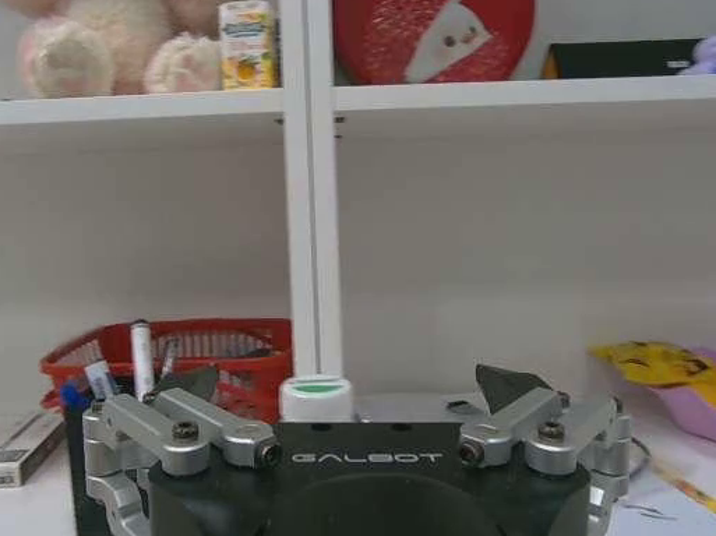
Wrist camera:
* **the surface at (x=45, y=512) depth value:** 0.45 meters
* **distance camera to the surface at (x=680, y=472):** 0.52 meters
* **the surface at (x=412, y=168) distance to camera:** 0.65 meters
* **the surface at (x=568, y=275)/the surface at (x=641, y=476) closer to camera:** The surface at (x=641, y=476)
* **more remote of the surface at (x=6, y=390) and the surface at (x=443, y=3):** The surface at (x=6, y=390)
